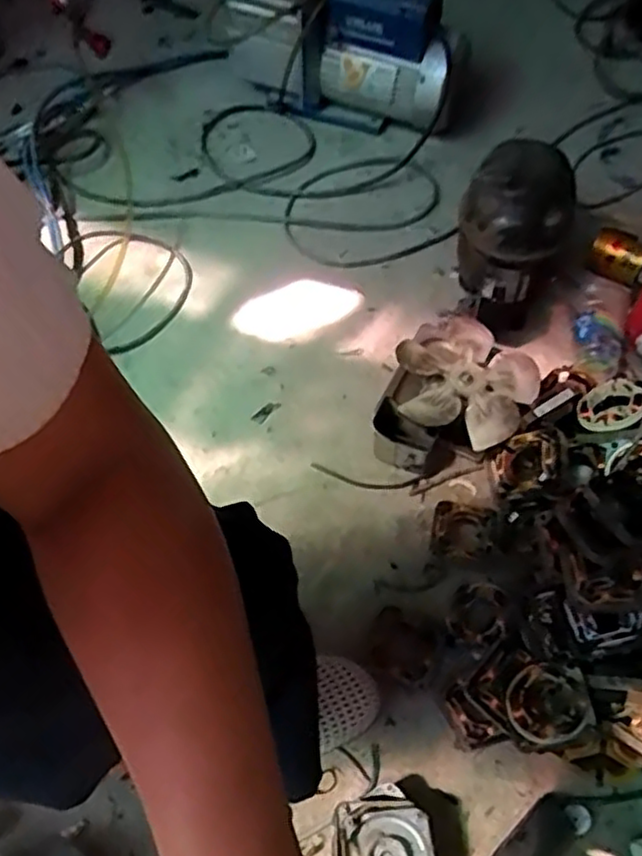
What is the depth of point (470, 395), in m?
0.883
